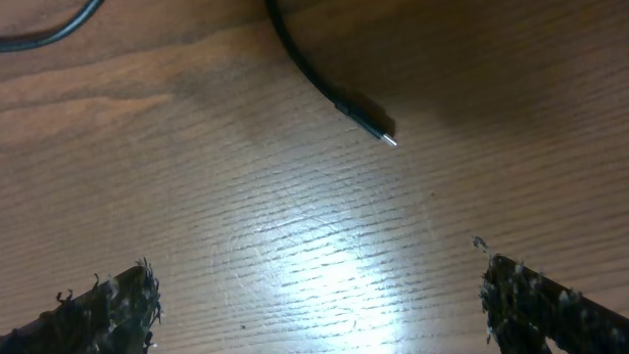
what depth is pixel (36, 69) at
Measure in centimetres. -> around 16.0 centimetres
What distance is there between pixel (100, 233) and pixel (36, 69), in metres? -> around 0.089 metres
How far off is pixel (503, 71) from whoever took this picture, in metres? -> around 0.144 metres
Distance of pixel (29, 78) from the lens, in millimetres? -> around 161 millimetres
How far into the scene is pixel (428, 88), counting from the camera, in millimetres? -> around 148 millimetres
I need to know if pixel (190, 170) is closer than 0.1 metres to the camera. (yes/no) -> no
